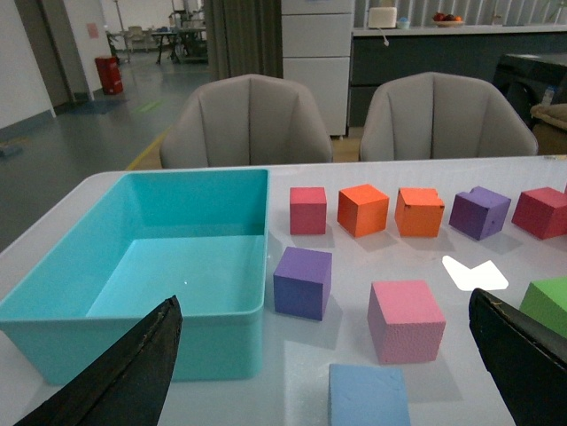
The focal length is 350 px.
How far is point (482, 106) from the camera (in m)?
0.991
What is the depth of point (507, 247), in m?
0.544
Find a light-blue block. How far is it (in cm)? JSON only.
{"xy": [367, 395], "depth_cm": 27.5}
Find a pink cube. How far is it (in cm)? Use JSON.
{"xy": [406, 319], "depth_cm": 34.0}
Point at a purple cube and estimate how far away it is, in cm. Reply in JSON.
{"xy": [302, 274], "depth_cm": 40.1}
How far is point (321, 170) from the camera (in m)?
0.827
